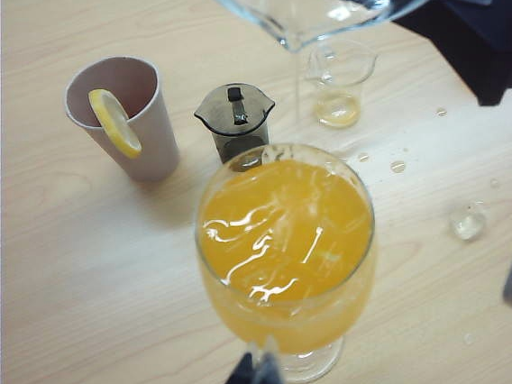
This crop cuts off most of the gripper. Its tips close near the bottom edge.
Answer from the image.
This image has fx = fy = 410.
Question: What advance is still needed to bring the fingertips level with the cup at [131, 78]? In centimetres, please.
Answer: The forward offset of the cup at [131, 78] from the gripper's fingertips along the approach axis is 29.3 cm.

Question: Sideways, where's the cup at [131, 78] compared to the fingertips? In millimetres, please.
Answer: The lateral offset of the cup at [131, 78] from the gripper fingertips is 134 mm to the left.

